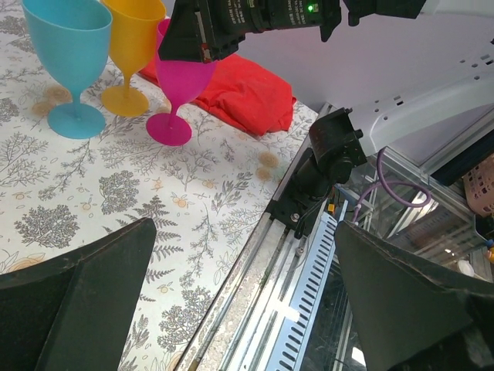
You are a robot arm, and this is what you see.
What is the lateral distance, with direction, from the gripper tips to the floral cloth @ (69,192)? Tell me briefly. Just about 223 mm left.
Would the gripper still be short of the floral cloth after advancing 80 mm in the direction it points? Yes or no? yes
